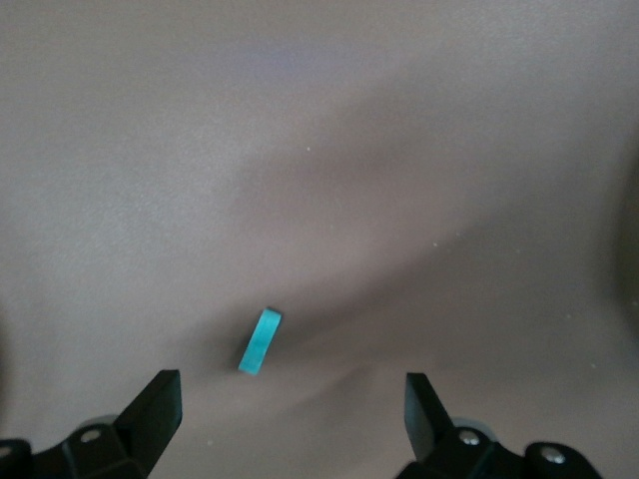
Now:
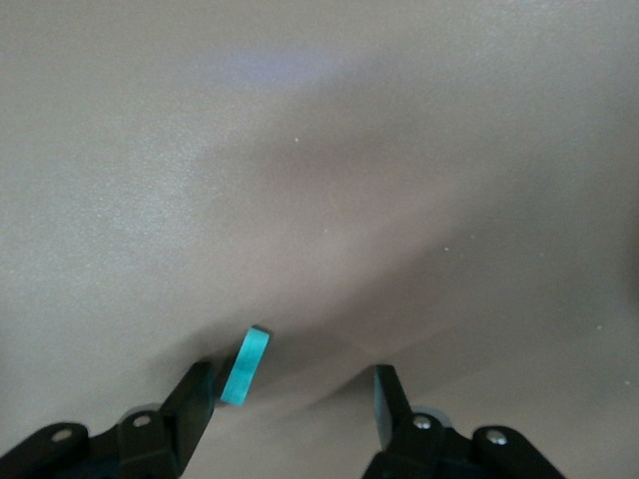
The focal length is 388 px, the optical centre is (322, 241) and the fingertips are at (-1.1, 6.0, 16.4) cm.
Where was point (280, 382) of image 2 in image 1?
[289, 356]
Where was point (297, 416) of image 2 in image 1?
[304, 385]
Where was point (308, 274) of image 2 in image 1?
[316, 263]
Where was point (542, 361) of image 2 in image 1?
[520, 345]
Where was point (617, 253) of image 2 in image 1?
[585, 252]
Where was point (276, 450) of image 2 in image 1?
[286, 415]
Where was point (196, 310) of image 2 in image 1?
[219, 292]
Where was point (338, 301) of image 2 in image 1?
[342, 287]
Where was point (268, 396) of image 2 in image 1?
[279, 368]
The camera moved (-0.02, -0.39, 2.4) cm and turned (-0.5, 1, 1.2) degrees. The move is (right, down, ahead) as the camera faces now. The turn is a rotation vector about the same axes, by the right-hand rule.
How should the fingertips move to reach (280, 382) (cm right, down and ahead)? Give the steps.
Same point in image 1: (289, 356)
Lens distortion: small
With the camera's turn undone = (289, 356) rotated by (0.5, -1, -1.2) degrees = (285, 353)
Disparity in y = 353 - 382 = -29 px
Pixels from centre = 353 - 241 = 112 px
Depth = (focal length * move down - pixels from centre * move ahead) / disparity = (388 * (-0.39) - 112 * 2.4) / (-29) = (-151.32 - 268.8) / (-29) = -420.12 / (-29) = 14.5 cm
Right of the camera = (x - centre x) * depth / focal length = (280 - 322) * 14.5 / 388 = -1.6 cm
Down from the camera = (y - centre y) * depth / focal length = (382 - 241) * 14.5 / 388 = 5.3 cm
Offset = (right, down, depth) - fingertips = (-1.6, 5.3, 14.5) - (-1.1, 6.0, 16.4) = (-0.5, -0.7, -1.9) cm
Would the fingertips close on that exact spot? yes
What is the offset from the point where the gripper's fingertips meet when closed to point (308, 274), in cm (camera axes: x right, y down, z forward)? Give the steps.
Same point in image 1: (316, 263)
Lens distortion: small
With the camera's turn undone = (316, 263) rotated by (0.5, -1, -1.2) degrees = (310, 260)
Disparity in y = 260 - 274 = -14 px
Pixels from centre = 260 - 241 = 19 px
Depth = (focal length * move down - pixels from centre * move ahead) / disparity = (388 * (-0.39) - 19 * 2.4) / (-14) = (-151.32 - 45.6) / (-14) = -196.92 / (-14) = 14.1 cm
Right of the camera = (x - centre x) * depth / focal length = (308 - 322) * 14.1 / 388 = -0.5 cm
Down from the camera = (y - centre y) * depth / focal length = (274 - 241) * 14.1 / 388 = 1.2 cm
Offset = (right, down, depth) - fingertips = (-0.5, 1.2, 14.1) - (-1.1, 6.0, 16.4) = (0.6, -4.8, -2.3) cm
Would the fingertips close on that exact spot? no
